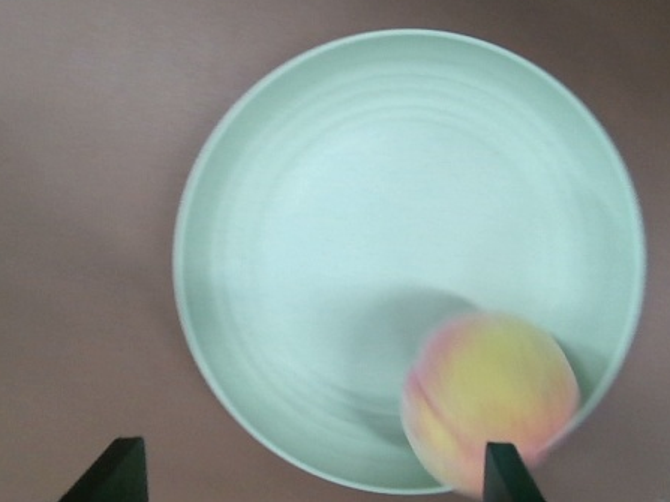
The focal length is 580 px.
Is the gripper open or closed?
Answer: It's open.
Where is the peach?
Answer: Over the plate's lower right edge.
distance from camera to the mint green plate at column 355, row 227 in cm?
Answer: approximately 30.2 centimetres
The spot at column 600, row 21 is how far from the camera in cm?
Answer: approximately 29.3 centimetres
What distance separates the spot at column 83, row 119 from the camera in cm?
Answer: approximately 31.2 centimetres
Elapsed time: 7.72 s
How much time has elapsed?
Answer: 7.72 seconds have elapsed.
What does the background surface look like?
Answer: It's a plain, brownish surface.
